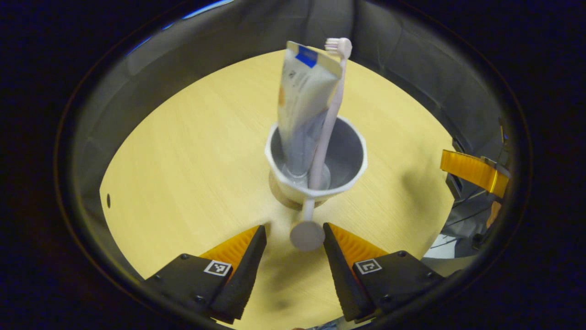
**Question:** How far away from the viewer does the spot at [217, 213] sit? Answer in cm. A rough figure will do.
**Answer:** 19 centimeters from the camera.

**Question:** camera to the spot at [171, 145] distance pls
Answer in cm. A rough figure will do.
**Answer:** About 24 centimeters.

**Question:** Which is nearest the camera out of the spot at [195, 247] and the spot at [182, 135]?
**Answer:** The spot at [195, 247], I think.

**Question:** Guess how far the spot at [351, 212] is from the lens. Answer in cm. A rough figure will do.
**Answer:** Looks like 20 centimeters.

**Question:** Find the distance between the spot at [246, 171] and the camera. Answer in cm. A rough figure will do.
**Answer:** 22 centimeters from the camera.

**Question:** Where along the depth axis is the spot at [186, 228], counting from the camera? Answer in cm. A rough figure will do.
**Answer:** The camera is 18 centimeters from the spot at [186, 228].

